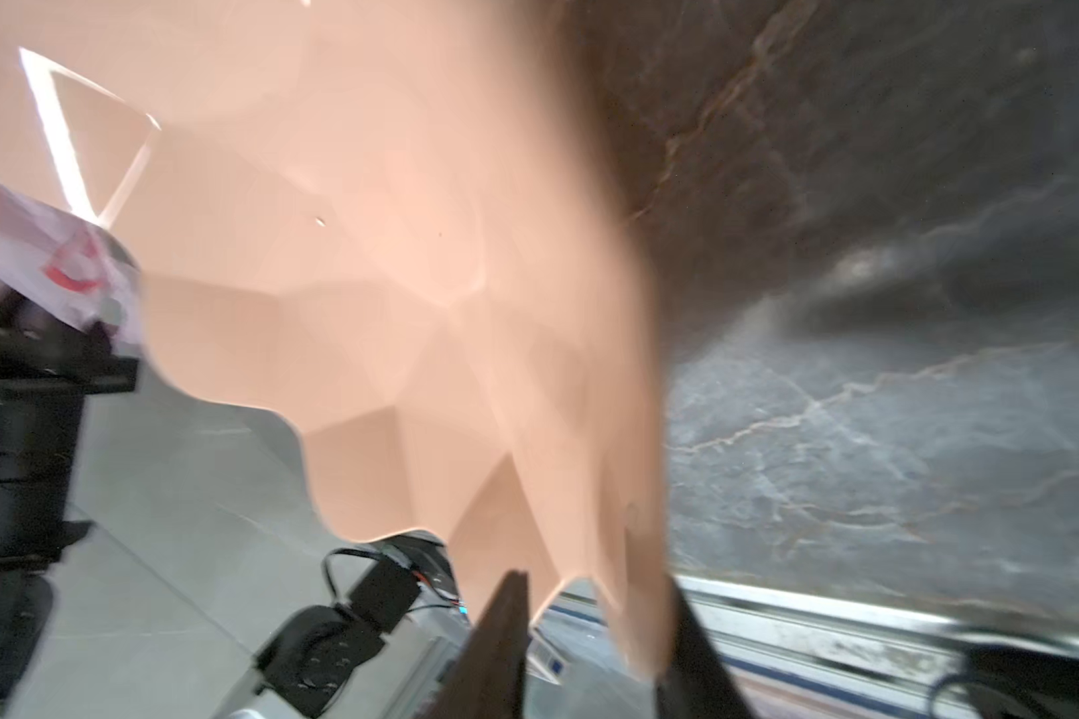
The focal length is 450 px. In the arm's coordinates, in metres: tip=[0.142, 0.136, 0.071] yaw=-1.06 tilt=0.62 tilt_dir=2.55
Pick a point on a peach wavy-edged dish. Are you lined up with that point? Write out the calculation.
Peach wavy-edged dish: at (327, 215)
Where the gripper would land, going straight down: (695, 394)
Error right in the image ≈ -0.138 m
Error up in the image ≈ 0.024 m
Image right, in the arm's axes = (cos(yaw), sin(yaw)) = (cos(-1.06), sin(-1.06)) = (0.489, -0.872)
Image up, in the arm's axes = (-sin(yaw), cos(yaw)) = (0.872, 0.489)
Move = error right · image right + error up · image up = -0.138 · (0.489, -0.872) + 0.024 · (0.872, 0.489) = (-0.047, 0.132) m
New position = tip + move = (0.142, 0.136) + (-0.047, 0.132) = (0.095, 0.268) m
Length of the move = √((-0.047)² + 0.132²) = 0.140 m
Lined up (within 0.02 m)? 0.140 ≥ 0.02, so no
